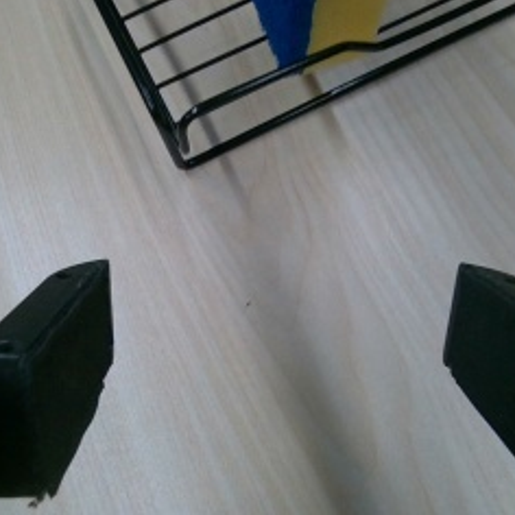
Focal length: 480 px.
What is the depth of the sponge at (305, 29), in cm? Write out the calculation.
Real span ≈ 3.7 cm
Opposite edges: (265, 29), (376, 29)
Apparent span = 376 - 265 = 111 px
Distance = focal length × real span / apparent span = 480 × 3.7 / 111 = 16.0 cm
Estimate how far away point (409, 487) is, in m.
0.162
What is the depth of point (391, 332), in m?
0.176
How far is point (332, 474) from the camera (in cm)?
16.5
